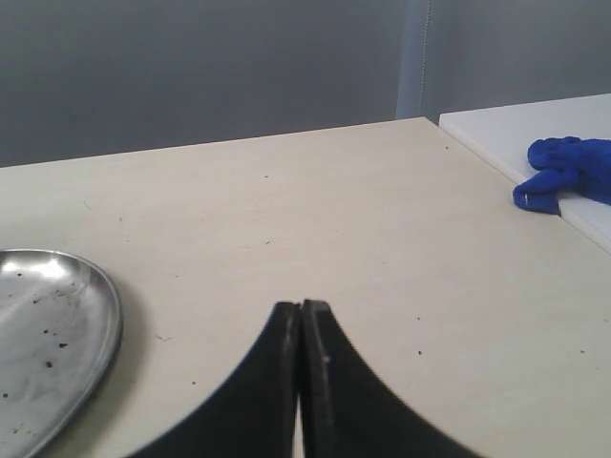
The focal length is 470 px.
Query: Which one is farther, camera-wise: the blue cloth or pixel (563, 391)? Tell me briefly.
Result: The blue cloth.
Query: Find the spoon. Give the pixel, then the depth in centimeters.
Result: I can't spot any spoon.
